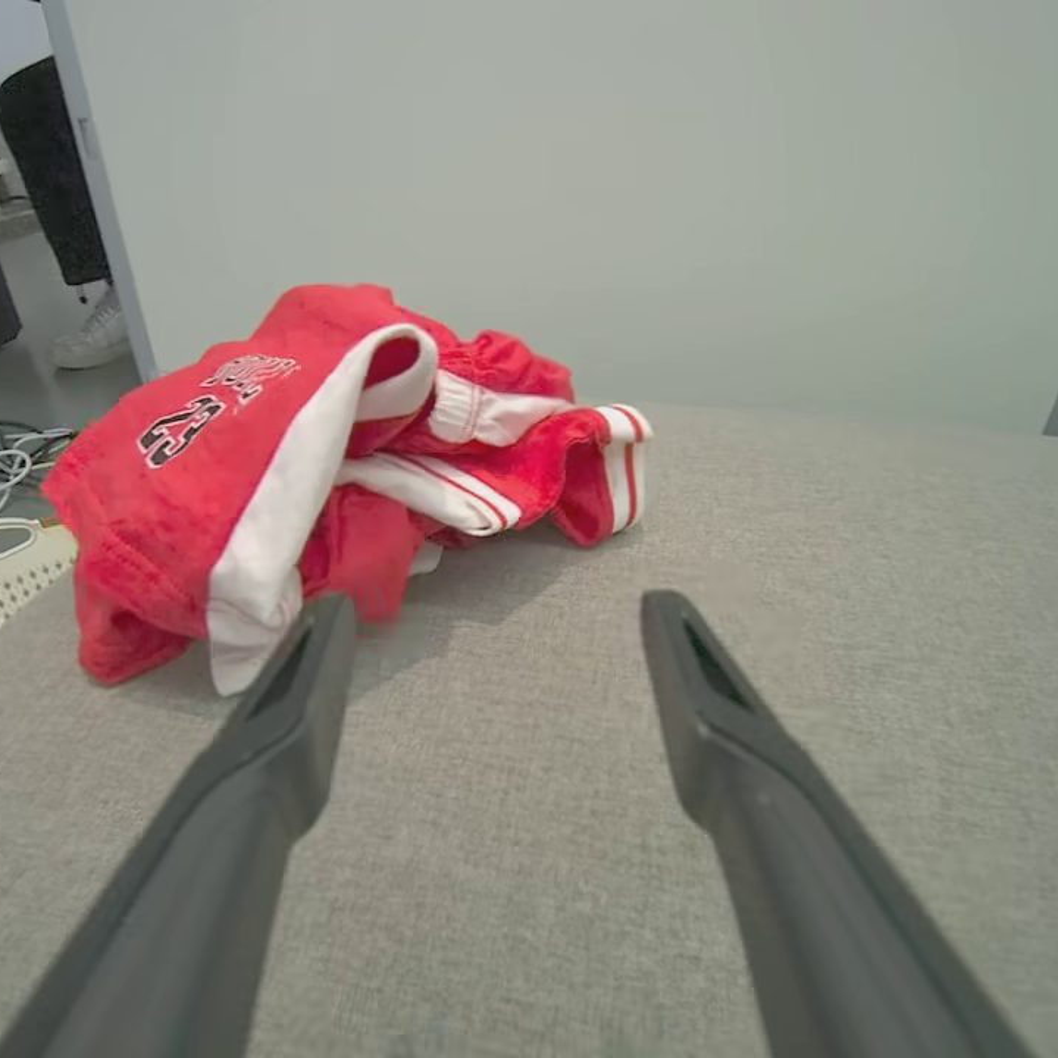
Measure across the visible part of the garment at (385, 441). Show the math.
Physical size ≈ 18.4 cm
Edges: (75, 570), (564, 367)
Size in pixels = √((564 - 75)² + (570 - 367)²) = 529 px
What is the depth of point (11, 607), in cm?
72.9
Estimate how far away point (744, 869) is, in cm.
7.2
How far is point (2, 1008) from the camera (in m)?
0.168
